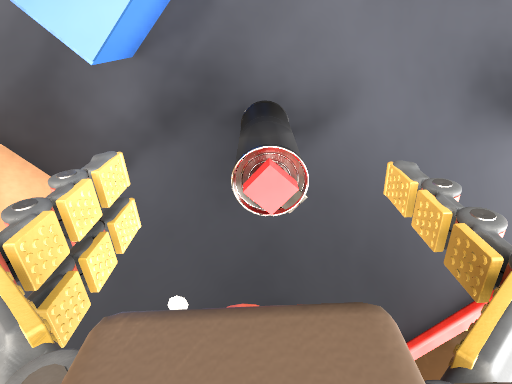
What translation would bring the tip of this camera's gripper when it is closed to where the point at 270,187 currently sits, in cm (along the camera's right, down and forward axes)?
(0.6, 0.2, -0.8)

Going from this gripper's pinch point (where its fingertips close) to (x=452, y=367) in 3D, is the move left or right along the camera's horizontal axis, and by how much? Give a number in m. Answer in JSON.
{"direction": "right", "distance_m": 0.042}

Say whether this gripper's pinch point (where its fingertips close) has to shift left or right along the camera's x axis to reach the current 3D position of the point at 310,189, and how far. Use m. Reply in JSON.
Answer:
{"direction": "right", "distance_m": 0.051}

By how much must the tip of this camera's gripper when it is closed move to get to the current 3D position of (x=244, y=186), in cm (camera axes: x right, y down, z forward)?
(-0.7, 0.2, -0.2)

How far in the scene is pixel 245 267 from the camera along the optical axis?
0.35 meters

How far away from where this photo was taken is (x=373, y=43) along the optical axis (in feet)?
0.82

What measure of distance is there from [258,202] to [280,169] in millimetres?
20

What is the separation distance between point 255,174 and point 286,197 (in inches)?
0.78

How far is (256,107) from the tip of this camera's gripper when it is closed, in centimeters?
10.5

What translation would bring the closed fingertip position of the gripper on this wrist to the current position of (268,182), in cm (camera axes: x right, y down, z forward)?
(0.5, 0.0, -0.9)

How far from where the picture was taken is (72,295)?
4.57 inches

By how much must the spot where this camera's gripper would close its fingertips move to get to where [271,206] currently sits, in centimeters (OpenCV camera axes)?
(0.7, 1.2, -0.3)

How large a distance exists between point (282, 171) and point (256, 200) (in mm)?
20

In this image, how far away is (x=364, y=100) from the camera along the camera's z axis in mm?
268

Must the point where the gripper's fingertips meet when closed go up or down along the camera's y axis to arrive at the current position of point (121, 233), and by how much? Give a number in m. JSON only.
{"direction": "down", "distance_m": 0.024}

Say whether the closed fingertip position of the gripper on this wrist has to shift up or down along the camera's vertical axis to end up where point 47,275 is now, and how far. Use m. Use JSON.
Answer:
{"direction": "down", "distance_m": 0.032}

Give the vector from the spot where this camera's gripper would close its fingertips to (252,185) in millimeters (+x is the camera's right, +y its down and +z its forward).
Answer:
(-3, 1, -9)

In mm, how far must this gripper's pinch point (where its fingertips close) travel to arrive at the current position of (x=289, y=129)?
63

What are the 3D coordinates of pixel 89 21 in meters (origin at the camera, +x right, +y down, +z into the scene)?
(-0.093, -0.095, 0.178)

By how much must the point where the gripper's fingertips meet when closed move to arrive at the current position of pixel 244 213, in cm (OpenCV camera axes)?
(-1.2, 2.6, 14.8)
